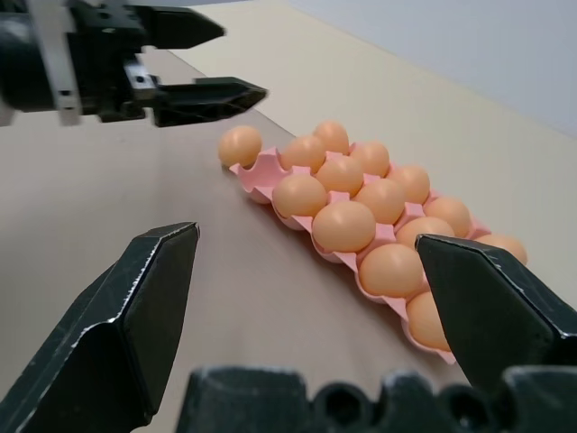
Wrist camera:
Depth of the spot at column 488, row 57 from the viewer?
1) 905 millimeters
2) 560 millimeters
2
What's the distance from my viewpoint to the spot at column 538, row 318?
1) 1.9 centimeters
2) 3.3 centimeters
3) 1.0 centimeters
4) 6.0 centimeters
4
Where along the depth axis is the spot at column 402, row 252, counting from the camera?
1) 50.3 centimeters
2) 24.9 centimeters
2
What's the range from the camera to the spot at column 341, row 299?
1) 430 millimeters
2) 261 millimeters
2
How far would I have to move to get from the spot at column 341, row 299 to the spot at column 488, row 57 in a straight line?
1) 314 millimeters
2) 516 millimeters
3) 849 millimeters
2
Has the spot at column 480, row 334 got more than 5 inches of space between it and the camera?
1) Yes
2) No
2
